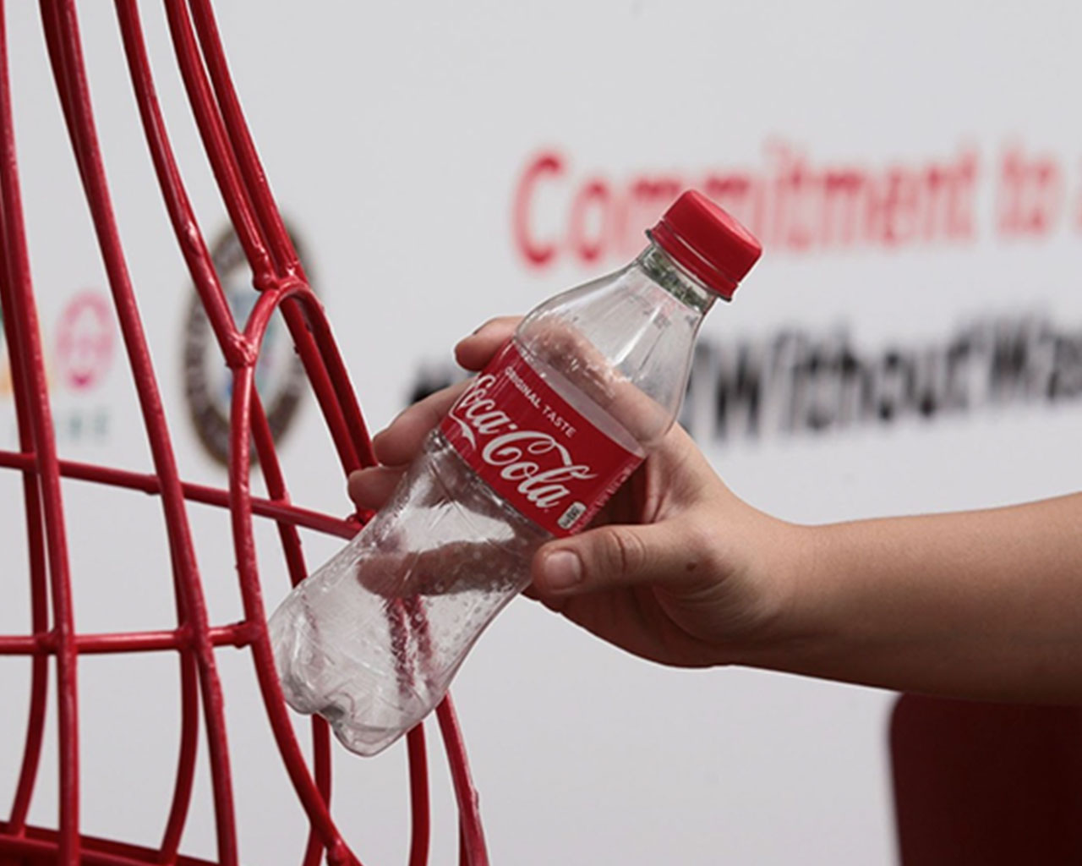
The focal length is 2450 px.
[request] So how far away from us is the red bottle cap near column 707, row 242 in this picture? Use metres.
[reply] ~0.69 metres
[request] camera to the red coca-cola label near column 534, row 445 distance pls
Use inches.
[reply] ~27 inches
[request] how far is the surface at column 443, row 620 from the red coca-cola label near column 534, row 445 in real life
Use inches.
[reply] ~6 inches
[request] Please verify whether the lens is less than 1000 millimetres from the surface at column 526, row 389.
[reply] yes
